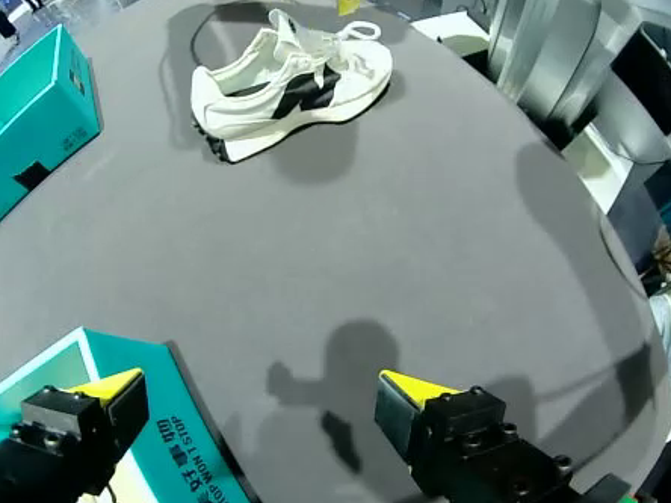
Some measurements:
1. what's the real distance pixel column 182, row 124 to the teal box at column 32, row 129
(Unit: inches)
The distance is about 10.3 inches.
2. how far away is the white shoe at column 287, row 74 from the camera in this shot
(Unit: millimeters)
It's about 311 millimeters away.
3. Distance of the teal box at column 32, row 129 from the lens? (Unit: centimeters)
30.1 centimeters.
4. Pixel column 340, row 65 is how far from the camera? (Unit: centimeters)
35.4 centimeters, roughly.
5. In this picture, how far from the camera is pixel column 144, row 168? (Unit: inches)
It's 15.1 inches away.
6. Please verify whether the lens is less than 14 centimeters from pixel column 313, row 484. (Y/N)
N.
